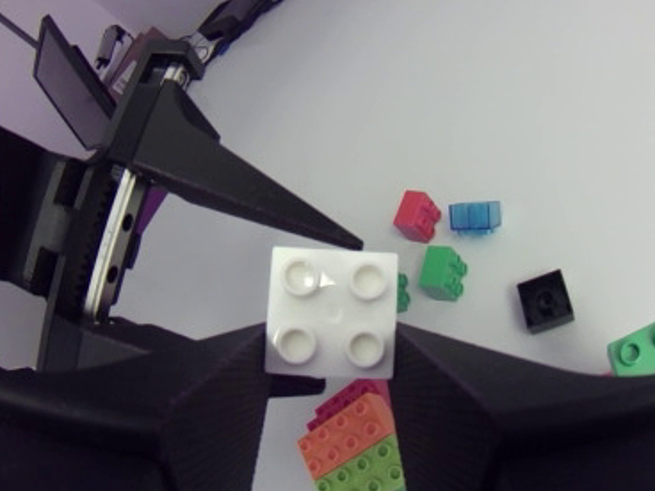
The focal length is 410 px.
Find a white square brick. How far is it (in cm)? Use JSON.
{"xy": [333, 287], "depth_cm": 9.6}
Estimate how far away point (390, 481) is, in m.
0.192
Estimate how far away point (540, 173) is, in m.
0.291
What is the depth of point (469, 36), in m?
0.414
